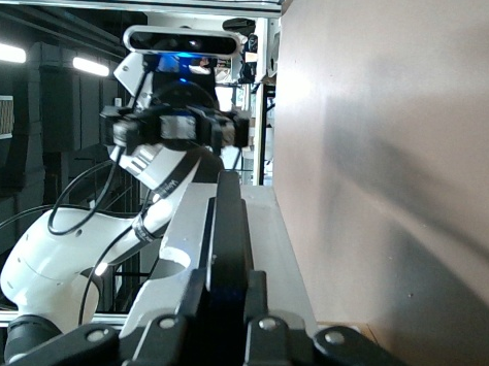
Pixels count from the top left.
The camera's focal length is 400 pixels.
> Relative to the gripper's current aim, how far over and up or down is the black bar @ (228, 230) (mm)?
left: 2 millimeters, up: 17 millimeters
> Along the gripper's pointing direction, how far is the fingertip plane from the black bar @ (228, 230) (mm)?
about 31 millimeters
